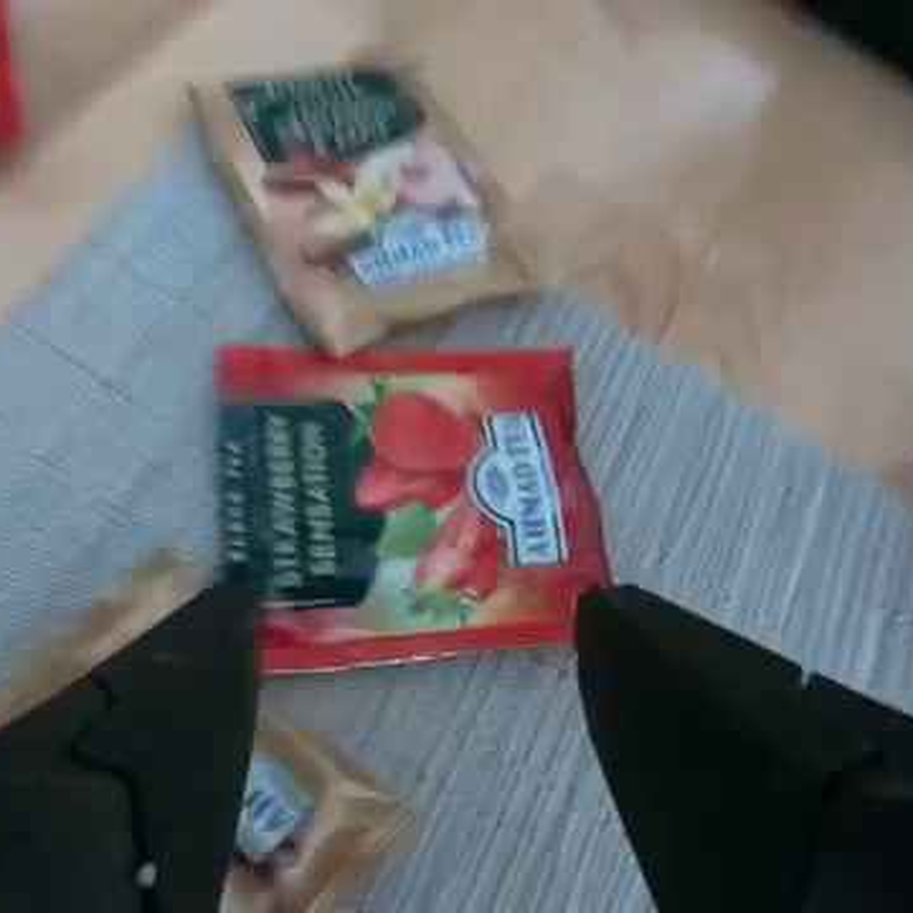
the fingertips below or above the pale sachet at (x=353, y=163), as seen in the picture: below
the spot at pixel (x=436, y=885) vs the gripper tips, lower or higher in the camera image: lower
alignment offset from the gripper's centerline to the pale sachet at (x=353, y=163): left by 1 centimetre, up by 5 centimetres
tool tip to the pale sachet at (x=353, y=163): 12 centimetres
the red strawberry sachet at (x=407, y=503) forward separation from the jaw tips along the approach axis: 5 centimetres
